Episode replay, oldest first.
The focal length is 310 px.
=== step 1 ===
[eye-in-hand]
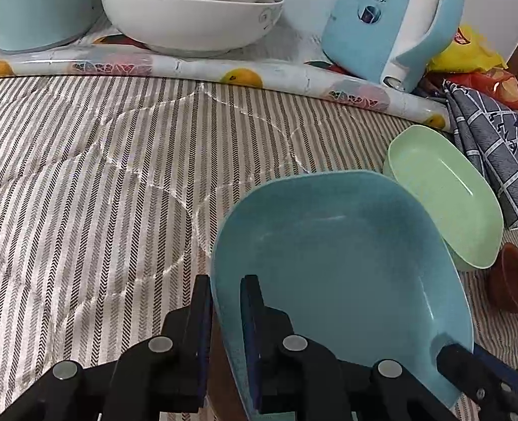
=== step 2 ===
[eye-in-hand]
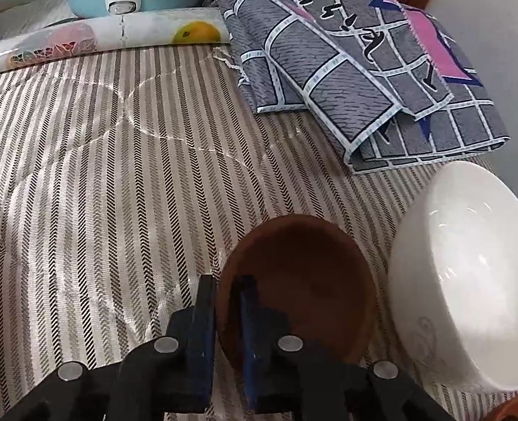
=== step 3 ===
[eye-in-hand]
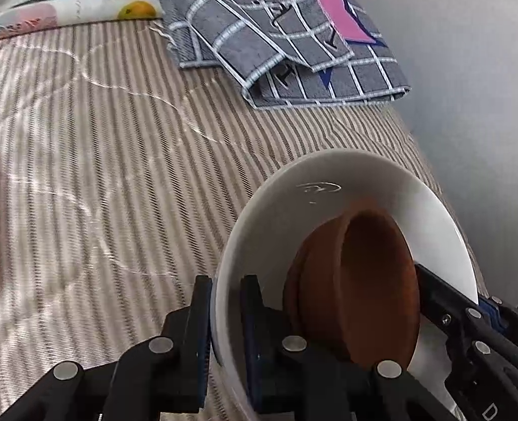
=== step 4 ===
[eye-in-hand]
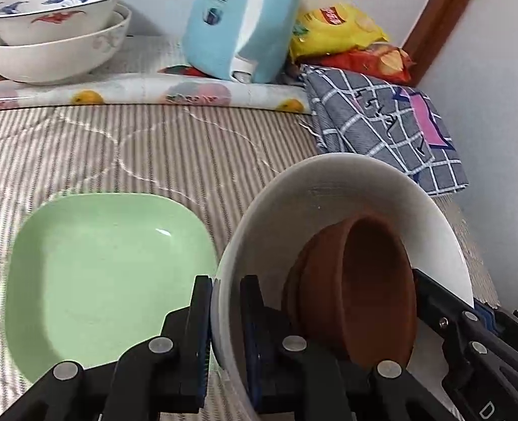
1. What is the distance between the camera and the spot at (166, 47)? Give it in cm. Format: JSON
{"answer_cm": 40.7}
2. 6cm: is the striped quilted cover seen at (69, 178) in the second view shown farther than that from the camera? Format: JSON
{"answer": true}
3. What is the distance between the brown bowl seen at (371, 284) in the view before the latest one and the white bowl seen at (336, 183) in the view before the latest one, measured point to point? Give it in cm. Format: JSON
{"answer_cm": 4.8}
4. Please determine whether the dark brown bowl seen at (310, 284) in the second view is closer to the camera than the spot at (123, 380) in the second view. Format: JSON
{"answer": false}
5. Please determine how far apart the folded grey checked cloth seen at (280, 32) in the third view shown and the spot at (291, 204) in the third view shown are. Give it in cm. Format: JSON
{"answer_cm": 23.2}
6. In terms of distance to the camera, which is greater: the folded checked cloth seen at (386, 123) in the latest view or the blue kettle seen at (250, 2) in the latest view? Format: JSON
{"answer": "folded checked cloth"}
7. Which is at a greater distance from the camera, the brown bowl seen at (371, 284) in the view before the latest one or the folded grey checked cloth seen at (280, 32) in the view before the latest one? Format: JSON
{"answer": "folded grey checked cloth"}
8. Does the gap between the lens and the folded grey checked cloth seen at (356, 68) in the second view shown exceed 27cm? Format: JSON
{"answer": false}
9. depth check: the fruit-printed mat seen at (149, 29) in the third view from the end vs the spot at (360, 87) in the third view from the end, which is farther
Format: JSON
{"answer": "fruit-printed mat seen at (149, 29) in the third view from the end"}
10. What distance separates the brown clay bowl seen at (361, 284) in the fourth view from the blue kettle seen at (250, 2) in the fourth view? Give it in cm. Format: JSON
{"answer_cm": 31.2}
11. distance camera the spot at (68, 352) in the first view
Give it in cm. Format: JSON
{"answer_cm": 12.7}
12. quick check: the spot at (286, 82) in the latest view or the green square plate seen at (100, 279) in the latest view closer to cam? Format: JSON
{"answer": "green square plate seen at (100, 279) in the latest view"}
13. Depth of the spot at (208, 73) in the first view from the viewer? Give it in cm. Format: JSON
{"answer_cm": 26.1}
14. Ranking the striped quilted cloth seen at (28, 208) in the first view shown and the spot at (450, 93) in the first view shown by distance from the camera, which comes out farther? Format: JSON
{"answer": "spot at (450, 93) in the first view shown"}
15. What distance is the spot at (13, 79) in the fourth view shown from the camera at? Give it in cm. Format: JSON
{"answer_cm": 24.2}
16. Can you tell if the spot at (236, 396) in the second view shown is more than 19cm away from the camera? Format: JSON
{"answer": false}
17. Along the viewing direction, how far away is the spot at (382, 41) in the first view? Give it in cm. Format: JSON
{"answer_cm": 29.8}
